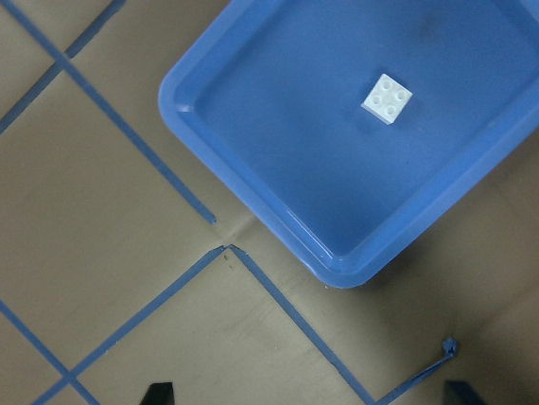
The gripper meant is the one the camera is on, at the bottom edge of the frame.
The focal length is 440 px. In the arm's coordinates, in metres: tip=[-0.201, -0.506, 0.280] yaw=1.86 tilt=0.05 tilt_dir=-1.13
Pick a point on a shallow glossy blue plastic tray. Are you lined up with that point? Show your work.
Shallow glossy blue plastic tray: at (262, 98)
Going straight down, the gripper lands at: (305, 255)
Error right in the image ≈ -0.039 m
Error up in the image ≈ 0.150 m
Image right, in the arm's axes = (cos(yaw), sin(yaw)) = (cos(1.86), sin(1.86)) = (-0.285, 0.958)
Image up, in the arm's axes = (-sin(yaw), cos(yaw)) = (-0.958, -0.285)
Move = error right · image right + error up · image up = -0.039 · (-0.285, 0.958) + 0.150 · (-0.958, -0.285) = (-0.133, -0.080) m
Target = tip + move = (-0.201, -0.506) + (-0.133, -0.080) = (-0.334, -0.586) m
Distance to move = √((-0.133)² + (-0.080)²) = 0.155 m
Lined up (within 0.02 m)? 0.155 ≥ 0.02, so no
